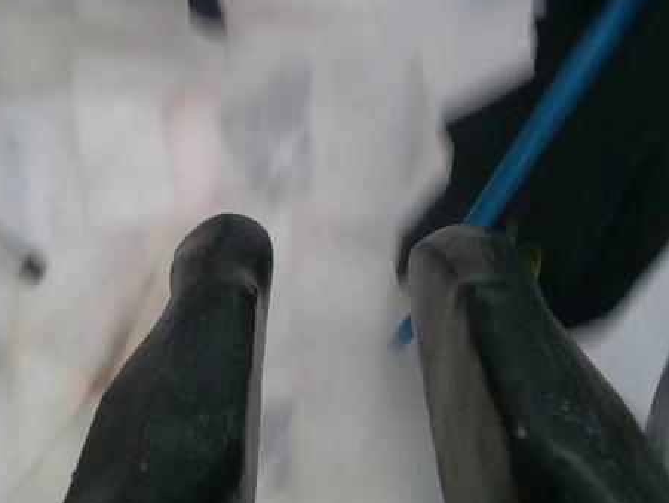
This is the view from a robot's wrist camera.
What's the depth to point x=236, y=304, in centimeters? 6.9cm
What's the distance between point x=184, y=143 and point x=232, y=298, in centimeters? 89.4cm
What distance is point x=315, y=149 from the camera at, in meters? 0.917m
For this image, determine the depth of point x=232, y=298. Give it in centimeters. 7.0cm
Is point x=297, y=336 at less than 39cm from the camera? no
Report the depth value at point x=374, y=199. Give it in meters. 0.888m
